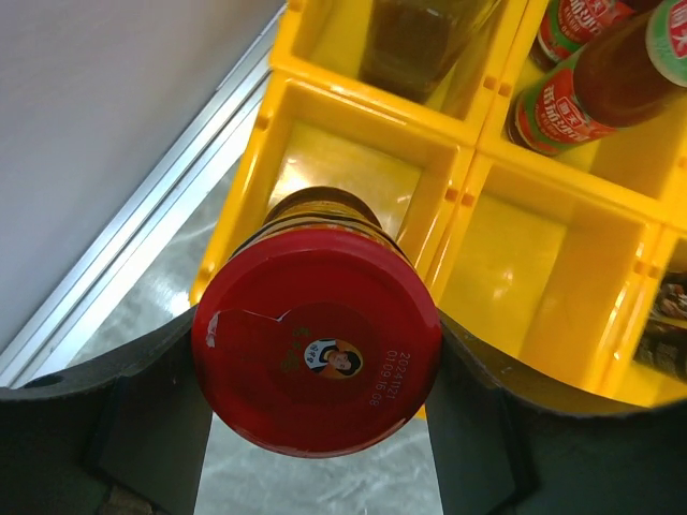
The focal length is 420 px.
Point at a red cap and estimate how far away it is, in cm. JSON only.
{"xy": [318, 332], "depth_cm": 10.2}
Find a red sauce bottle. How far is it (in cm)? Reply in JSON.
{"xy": [618, 83], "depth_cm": 20.0}
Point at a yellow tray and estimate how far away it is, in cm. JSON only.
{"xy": [544, 252], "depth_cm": 31.7}
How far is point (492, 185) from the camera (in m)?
0.28
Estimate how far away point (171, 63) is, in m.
0.24
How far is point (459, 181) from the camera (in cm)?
23.3
